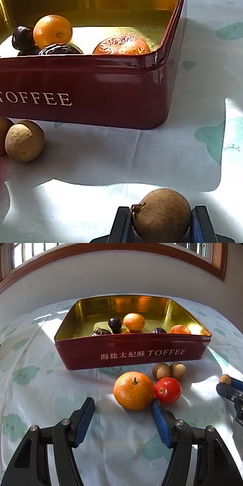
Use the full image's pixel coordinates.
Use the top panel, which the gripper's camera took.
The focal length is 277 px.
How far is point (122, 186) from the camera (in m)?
0.142
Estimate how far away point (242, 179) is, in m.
0.143
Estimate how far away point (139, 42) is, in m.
0.176
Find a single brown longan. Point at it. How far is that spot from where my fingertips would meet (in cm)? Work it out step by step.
Where the fingertips would meet: at (163, 221), depth ≈ 12.9 cm
Single brown longan: at (161, 216), depth ≈ 10.7 cm
Forward = object depth − fingertip depth = 10.7 − 12.9 = -2.2 cm
Right of the fingertips ≈ -0.1 cm
Down from the fingertips ≈ -0.8 cm
Straight-line distance = √(forward² + right² + down²) = √((-2.2)² + (-0.1)² + (-0.8)²) = 2.3 cm
